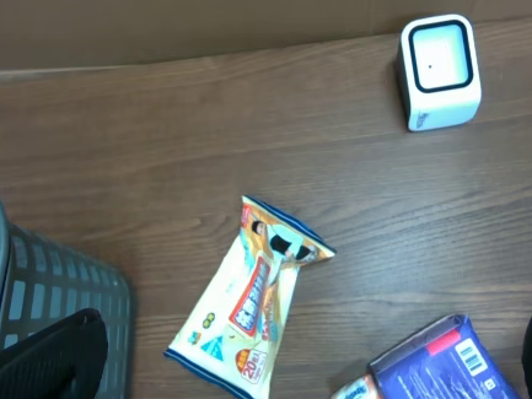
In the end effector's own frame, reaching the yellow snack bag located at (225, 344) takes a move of 10 cm left, 29 cm down and 27 cm forward.
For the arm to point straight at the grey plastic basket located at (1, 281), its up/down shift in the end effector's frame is 9 cm down.
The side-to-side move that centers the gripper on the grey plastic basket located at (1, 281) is 19 cm left.
